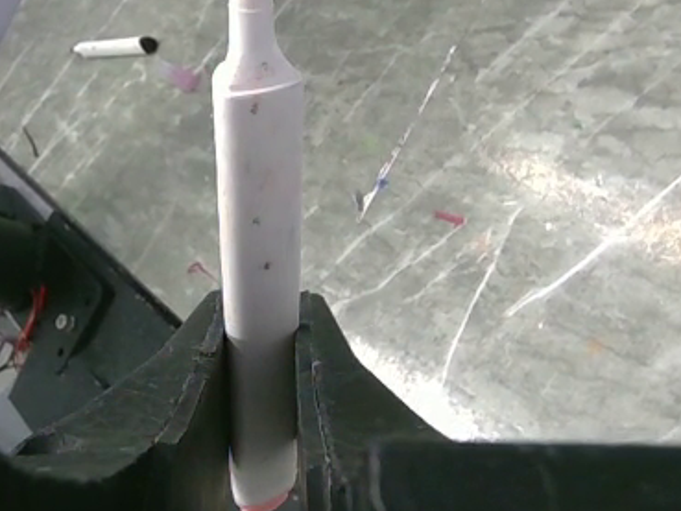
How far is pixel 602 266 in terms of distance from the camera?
0.304m

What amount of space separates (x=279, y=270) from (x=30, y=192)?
0.528 metres

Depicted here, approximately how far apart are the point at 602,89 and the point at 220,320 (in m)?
0.255

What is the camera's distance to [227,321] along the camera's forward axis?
118mm

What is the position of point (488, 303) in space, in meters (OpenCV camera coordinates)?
(0.065, 0.021, 0.328)

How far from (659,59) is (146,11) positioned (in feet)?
1.272

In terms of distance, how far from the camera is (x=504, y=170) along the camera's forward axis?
340mm

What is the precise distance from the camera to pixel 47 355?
495 millimetres

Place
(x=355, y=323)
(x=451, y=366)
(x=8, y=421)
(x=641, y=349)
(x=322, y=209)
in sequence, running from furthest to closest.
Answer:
1. (x=8, y=421)
2. (x=322, y=209)
3. (x=355, y=323)
4. (x=451, y=366)
5. (x=641, y=349)

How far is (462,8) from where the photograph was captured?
1.235ft

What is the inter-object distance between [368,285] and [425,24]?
14.4 cm

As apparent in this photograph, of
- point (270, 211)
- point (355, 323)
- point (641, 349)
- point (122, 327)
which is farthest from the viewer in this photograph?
point (122, 327)

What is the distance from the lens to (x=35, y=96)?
2.030 ft

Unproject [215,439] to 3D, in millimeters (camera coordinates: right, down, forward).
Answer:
(-18, 26, 103)

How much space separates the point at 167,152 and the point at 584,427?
1.052 feet

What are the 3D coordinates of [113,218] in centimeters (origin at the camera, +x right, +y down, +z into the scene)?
(-16.2, -2.6, 50.6)

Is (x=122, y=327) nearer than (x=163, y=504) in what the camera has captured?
No

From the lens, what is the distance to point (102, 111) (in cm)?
54.9

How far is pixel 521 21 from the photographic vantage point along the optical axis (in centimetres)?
35.5

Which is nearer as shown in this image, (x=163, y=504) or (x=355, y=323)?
(x=163, y=504)

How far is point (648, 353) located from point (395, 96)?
0.595ft

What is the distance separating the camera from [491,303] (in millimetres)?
327

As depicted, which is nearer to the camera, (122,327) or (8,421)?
(122,327)
